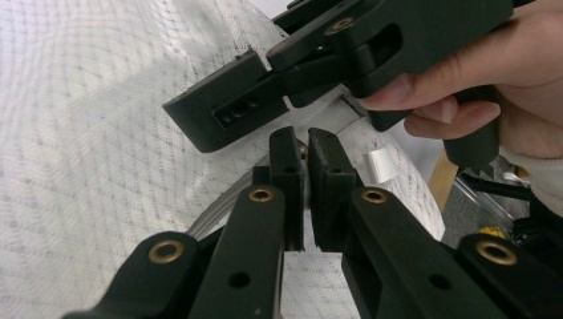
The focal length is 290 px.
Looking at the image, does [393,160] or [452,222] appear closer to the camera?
[393,160]

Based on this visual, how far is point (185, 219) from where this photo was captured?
0.134 m

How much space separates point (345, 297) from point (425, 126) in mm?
98

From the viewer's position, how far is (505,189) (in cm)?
124.5

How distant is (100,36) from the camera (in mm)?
152

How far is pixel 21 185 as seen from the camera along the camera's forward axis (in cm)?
11.8

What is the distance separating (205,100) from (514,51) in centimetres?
11.1

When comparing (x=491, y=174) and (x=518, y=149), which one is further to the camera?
(x=491, y=174)

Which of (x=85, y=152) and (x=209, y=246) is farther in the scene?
(x=85, y=152)

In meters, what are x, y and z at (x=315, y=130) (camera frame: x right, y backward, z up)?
(0.013, -0.112, 0.011)

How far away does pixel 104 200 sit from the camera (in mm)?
129

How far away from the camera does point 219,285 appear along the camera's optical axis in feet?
0.164

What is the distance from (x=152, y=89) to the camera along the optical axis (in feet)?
0.503

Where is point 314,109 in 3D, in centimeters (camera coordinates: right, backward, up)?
(1.7, -14.9, 2.6)

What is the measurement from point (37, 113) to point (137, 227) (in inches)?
2.71

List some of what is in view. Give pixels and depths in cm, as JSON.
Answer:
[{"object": "small white tag", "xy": [381, 162], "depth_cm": 14.0}]

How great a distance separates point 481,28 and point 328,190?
7.5cm

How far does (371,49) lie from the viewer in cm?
9.8
